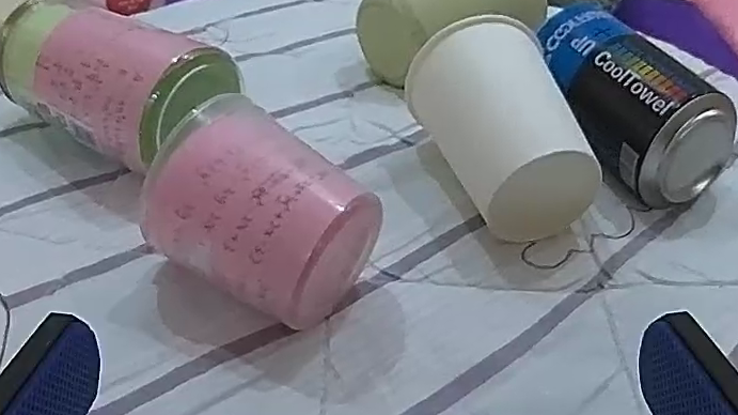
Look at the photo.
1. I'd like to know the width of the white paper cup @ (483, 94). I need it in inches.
Approx. 2.3 in.
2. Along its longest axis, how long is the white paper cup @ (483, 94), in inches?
Approx. 4.1 in.
